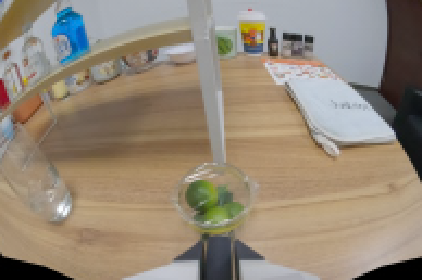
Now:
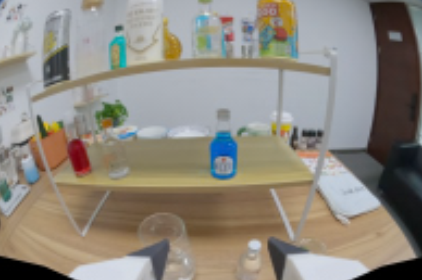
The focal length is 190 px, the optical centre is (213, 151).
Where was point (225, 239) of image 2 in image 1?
[122, 161]
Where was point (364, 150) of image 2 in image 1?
[376, 90]
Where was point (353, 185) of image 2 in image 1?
[352, 99]
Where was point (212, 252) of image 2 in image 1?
[100, 178]
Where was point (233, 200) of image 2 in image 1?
[160, 110]
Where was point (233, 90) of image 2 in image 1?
[226, 13]
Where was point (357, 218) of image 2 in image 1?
[356, 149]
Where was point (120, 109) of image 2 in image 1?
hidden
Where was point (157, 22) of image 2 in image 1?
out of view
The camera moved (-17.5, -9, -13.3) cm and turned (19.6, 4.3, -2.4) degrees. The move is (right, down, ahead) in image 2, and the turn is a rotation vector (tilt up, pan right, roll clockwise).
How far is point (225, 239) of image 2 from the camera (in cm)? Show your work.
Match in image 1: (122, 161)
Lens distortion: too large to triangulate
Depth by eye ≈ 35.8 cm
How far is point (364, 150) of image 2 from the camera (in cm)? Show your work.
Match in image 1: (376, 90)
Lens distortion: too large to triangulate
Depth by eye ≈ 231.7 cm
